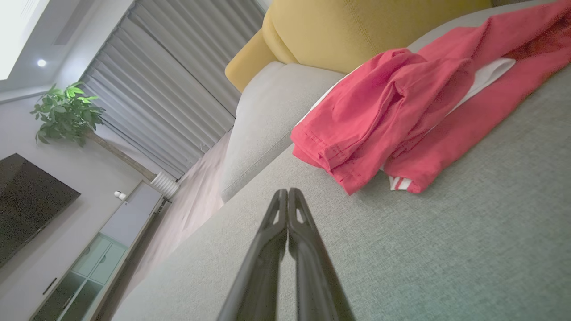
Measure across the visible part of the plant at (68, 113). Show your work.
Actual span ≈ 81.3 cm
Edge pixels: (44, 142), (85, 94)
Span in pixels = √((85 − 44)² + (142 − 94)²) = 63 px
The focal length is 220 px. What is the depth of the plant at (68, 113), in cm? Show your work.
Distance from the camera = focal length × actual span / span in pixels = 220 × 81.3 / 63 = 283.9 cm
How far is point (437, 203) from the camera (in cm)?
16.4
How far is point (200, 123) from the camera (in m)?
3.80
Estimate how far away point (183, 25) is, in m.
3.11
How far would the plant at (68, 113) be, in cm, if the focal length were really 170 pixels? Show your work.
Distance from the camera = focal length × actual span / span in pixels = 170 × 81.3 / 63 = 219.4 cm
